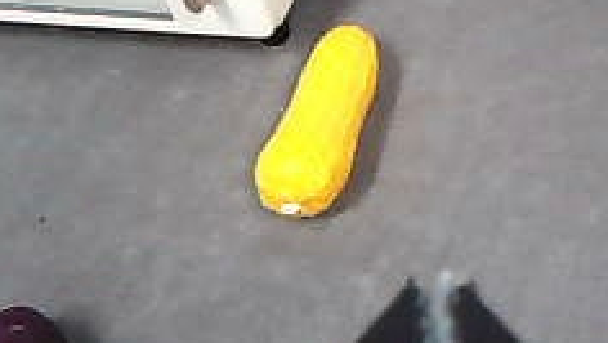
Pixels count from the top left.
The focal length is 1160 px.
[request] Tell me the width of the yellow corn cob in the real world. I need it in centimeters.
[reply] 4.0
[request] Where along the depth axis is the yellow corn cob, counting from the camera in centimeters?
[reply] 58.6
